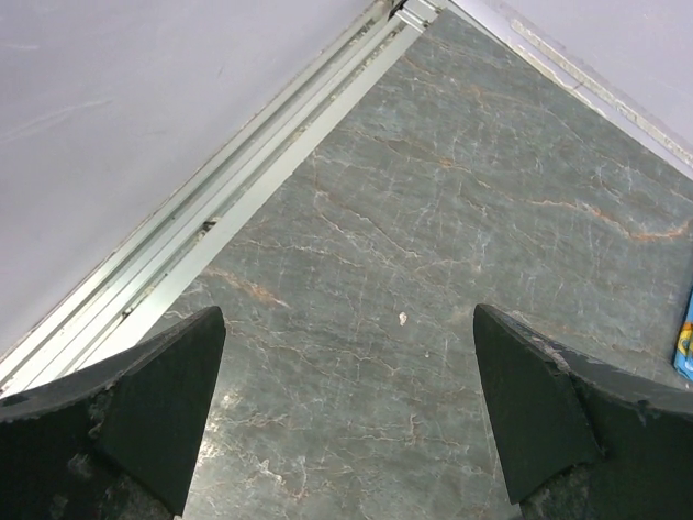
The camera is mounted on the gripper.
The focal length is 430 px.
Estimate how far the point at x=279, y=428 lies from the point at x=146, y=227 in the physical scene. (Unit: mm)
186
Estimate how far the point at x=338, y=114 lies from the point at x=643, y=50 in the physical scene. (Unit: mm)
304
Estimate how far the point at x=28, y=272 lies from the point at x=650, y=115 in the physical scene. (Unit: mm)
571
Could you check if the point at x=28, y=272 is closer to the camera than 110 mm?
no
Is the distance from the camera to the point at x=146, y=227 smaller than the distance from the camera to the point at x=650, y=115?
yes
